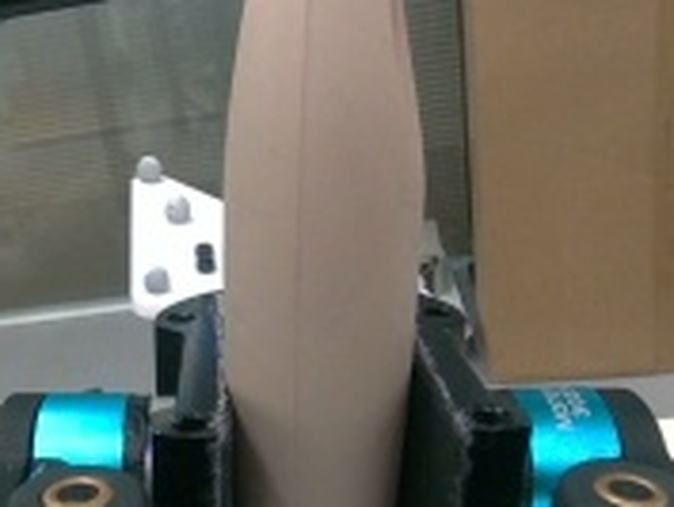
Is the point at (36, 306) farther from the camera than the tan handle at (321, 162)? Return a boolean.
true
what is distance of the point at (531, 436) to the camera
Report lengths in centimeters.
The camera is 8.1 cm from the point at (531, 436).
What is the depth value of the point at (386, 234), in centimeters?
Around 8.4 cm.
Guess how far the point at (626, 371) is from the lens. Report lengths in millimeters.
Estimated at 1917 mm.
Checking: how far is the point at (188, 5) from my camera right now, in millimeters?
It's roughly 2396 mm from the lens.
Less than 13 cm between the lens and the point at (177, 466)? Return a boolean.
true
